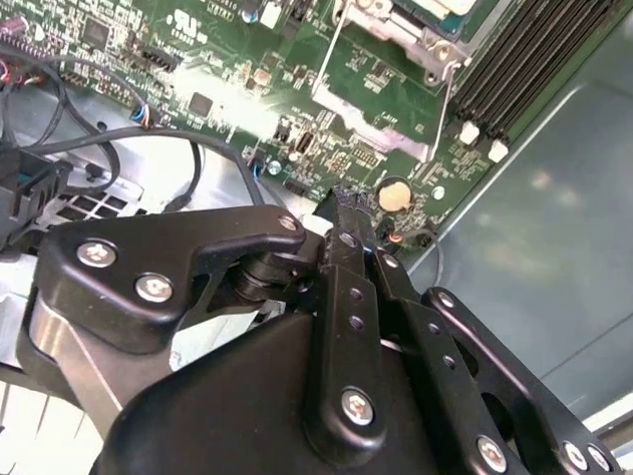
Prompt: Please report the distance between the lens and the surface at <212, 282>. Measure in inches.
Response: 3.8 inches

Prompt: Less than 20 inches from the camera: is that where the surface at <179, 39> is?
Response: yes

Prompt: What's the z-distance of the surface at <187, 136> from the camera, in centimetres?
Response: 21.7 centimetres

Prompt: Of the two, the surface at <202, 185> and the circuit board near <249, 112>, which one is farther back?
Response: the surface at <202, 185>

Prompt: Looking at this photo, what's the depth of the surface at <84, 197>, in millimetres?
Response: 239 millimetres

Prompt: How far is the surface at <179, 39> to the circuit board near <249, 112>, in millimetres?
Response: 49 millimetres

